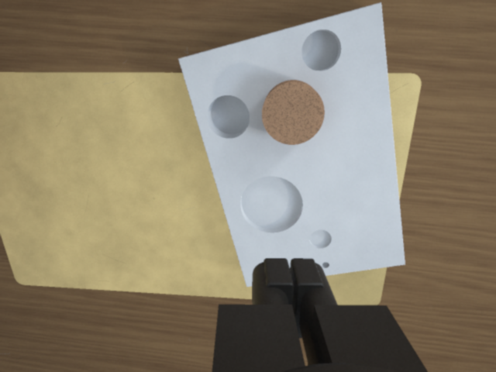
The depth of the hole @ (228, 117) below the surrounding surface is 0.015 meters.
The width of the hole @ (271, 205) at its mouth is 0.053 meters.
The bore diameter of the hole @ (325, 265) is 0.006 meters.
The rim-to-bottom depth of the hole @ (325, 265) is 0.004 meters.
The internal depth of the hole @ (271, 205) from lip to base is 0.007 meters.
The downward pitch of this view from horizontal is 68 deg.
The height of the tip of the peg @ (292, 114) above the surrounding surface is 0.021 meters.
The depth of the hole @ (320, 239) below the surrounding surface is 0.003 meters.
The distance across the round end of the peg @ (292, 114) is 0.044 meters.
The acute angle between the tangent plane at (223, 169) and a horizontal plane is 0 deg.
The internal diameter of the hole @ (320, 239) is 0.019 meters.
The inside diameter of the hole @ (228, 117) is 0.034 meters.
